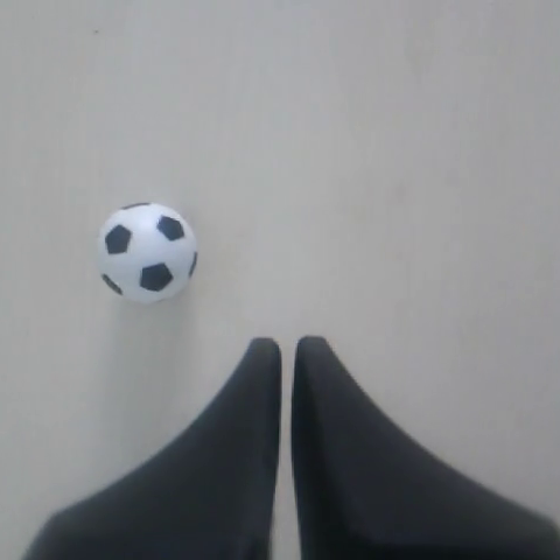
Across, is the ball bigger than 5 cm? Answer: nope
